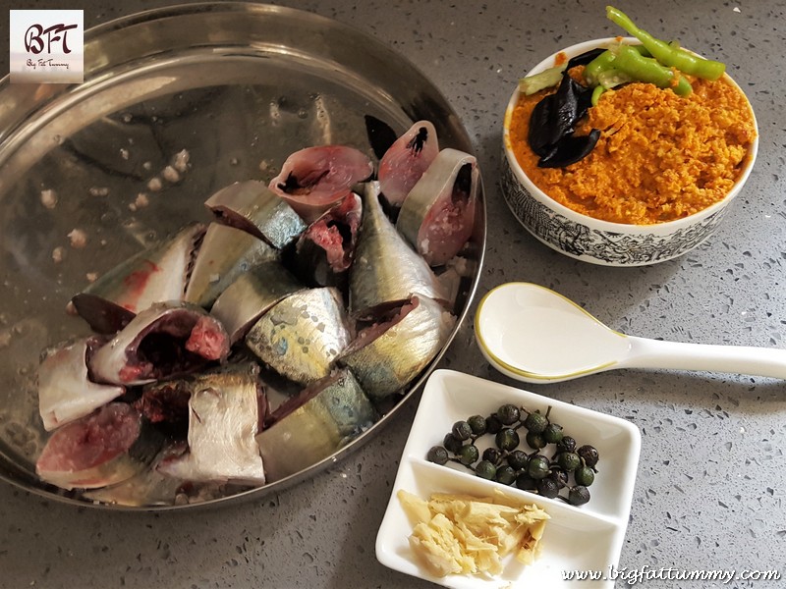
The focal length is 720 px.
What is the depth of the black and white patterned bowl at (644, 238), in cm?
35.8
